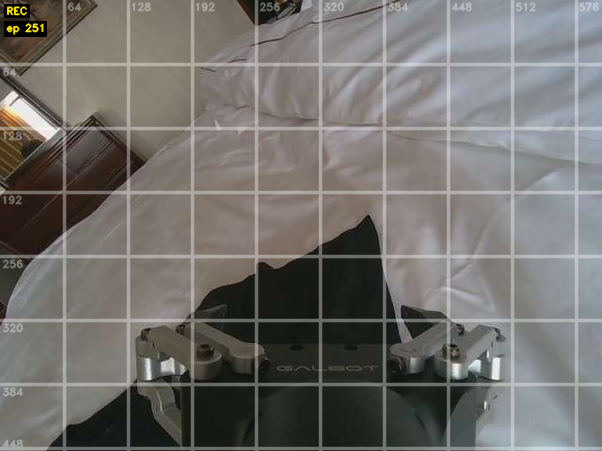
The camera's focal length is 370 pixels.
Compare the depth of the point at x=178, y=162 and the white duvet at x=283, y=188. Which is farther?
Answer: The point at x=178, y=162
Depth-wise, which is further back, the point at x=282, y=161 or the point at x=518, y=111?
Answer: The point at x=282, y=161
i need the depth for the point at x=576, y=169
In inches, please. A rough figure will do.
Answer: 12 in
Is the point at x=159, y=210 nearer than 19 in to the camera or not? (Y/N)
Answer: N
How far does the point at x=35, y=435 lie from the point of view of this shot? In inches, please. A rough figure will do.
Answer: 22 in
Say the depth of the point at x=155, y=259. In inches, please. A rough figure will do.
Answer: 28 in
